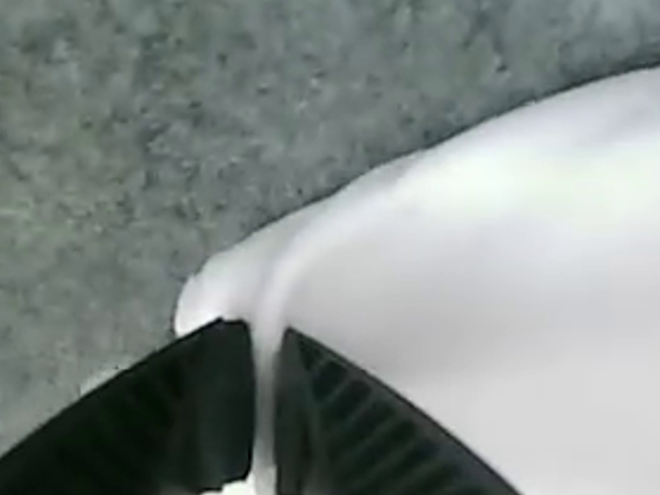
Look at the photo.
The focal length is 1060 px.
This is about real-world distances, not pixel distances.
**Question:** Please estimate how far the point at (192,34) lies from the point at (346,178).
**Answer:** 2.6 cm

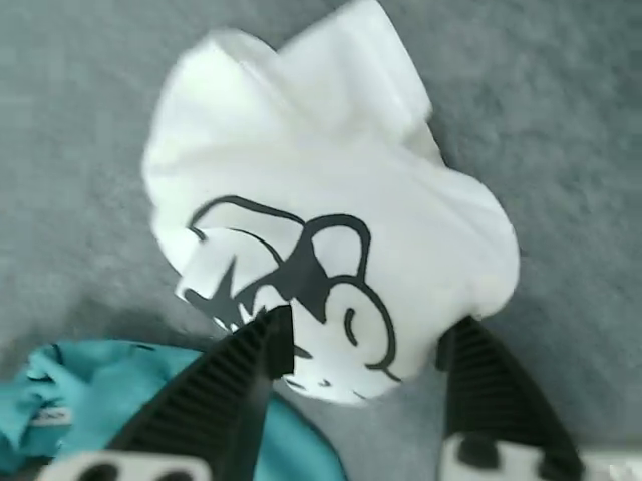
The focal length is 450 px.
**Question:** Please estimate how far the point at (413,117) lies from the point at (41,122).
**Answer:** 24.0 cm

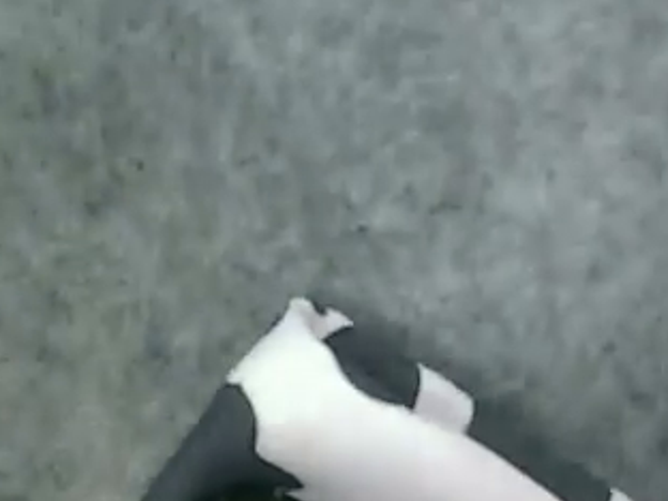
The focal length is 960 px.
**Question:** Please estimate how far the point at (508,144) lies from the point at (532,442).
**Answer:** 3.8 cm

